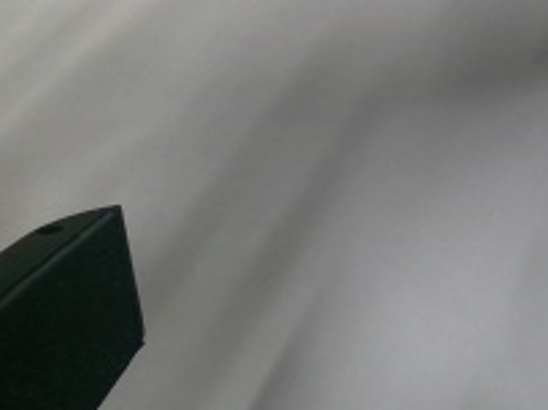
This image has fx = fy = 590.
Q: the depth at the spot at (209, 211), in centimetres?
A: 16.3 cm
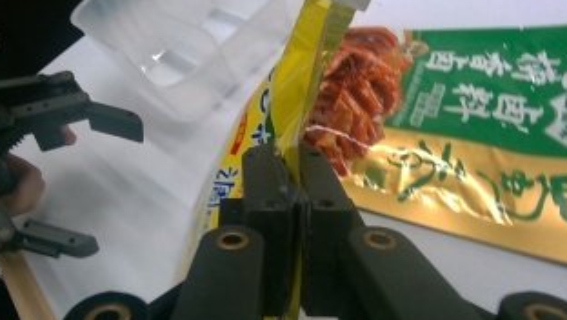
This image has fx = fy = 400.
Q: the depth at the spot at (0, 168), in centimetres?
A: 23.8 cm
